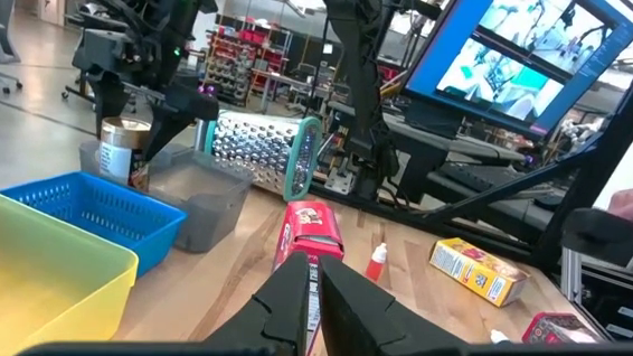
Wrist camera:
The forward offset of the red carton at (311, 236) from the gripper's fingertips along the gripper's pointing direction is 16.1 cm.
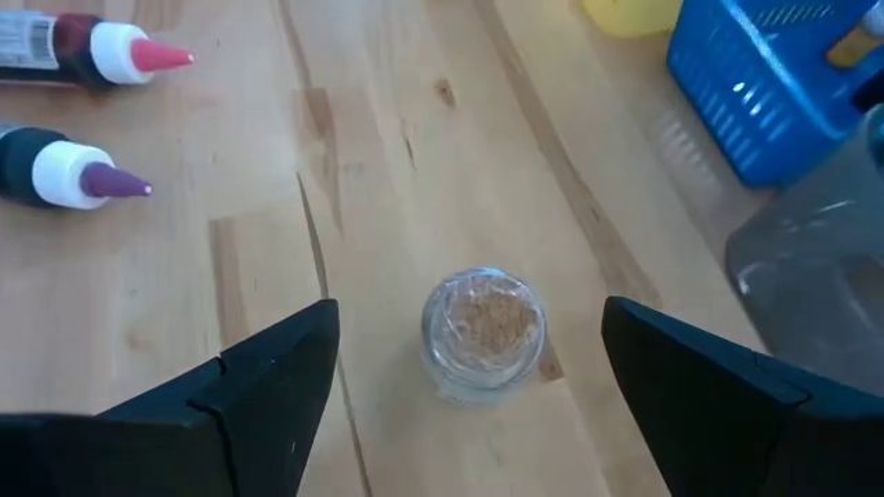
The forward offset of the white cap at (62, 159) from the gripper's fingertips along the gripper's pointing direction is 8.7 cm.
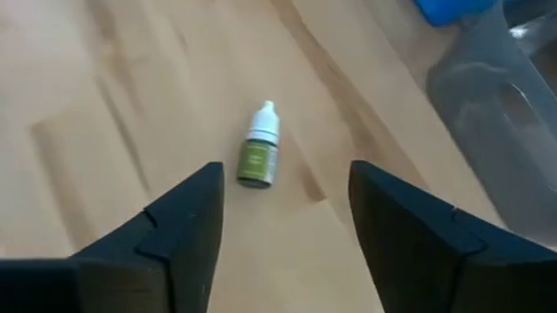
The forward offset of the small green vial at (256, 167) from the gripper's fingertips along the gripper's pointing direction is 8.2 cm.
